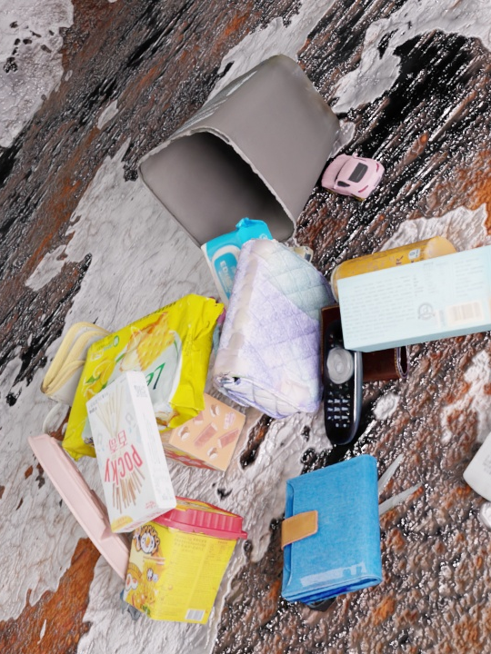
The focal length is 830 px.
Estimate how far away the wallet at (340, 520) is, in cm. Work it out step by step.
Edges: (330, 465), (330, 598)
Physical span across the view ≈ 13.1 cm
Span in the image = 598 - 465 = 133 px
Distance = focal length · physical span / span in the image = 830 · 13.1 / 133 = 81.8 cm
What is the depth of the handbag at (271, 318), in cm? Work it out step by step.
Edges: (299, 255), (262, 412)
Physical span across the view ≈ 19.0 cm
Span in the image = √((299 - 262)² + (412 - 255)²) = 161 px
Distance = focal length · physical span / span in the image = 830 · 19.0 / 161 = 98.0 cm
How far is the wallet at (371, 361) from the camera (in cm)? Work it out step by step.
Edges: (319, 323), (405, 375)
Physical span across the view ≈ 11.2 cm
Span in the image = √((405 - 319)² + (375 - 323)²) = 100 px
Distance = focal length · physical span / span in the image = 830 · 11.2 / 100 = 93.0 cm
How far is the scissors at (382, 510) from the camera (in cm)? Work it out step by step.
Edges: (415, 483), (317, 611)
Physical span across the view ≈ 16.0 cm
Span in the image = √((415 - 317)² + (611 - 483)²) = 161 px
Distance = focal length · physical span / span in the image = 830 · 16.0 / 161 = 82.5 cm
